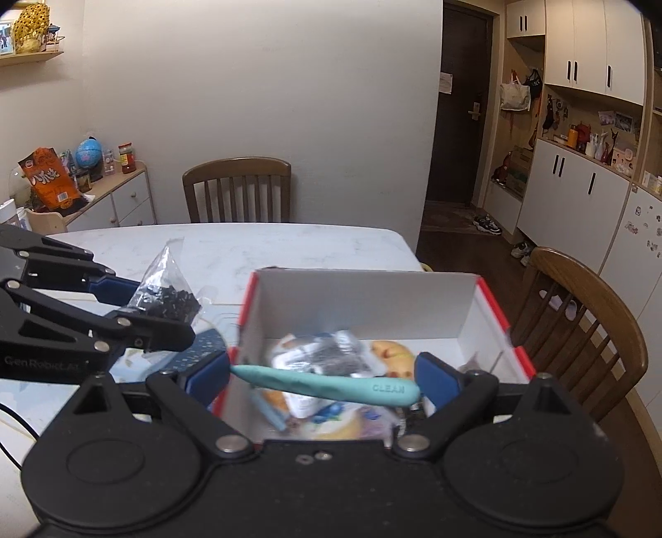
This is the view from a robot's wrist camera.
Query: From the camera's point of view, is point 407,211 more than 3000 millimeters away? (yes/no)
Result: No
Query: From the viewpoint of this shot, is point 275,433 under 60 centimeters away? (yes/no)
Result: Yes
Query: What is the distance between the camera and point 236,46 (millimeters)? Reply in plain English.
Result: The camera sees point 236,46 at a depth of 921 millimeters.
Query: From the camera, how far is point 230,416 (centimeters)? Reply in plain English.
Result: Point 230,416 sits 22.5 centimeters from the camera.
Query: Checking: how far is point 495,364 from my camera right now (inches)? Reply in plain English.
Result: The range from the camera to point 495,364 is 11.6 inches.
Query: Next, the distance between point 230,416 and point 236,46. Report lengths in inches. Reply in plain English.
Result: The real-world distance between point 230,416 and point 236,46 is approximately 50.6 inches.
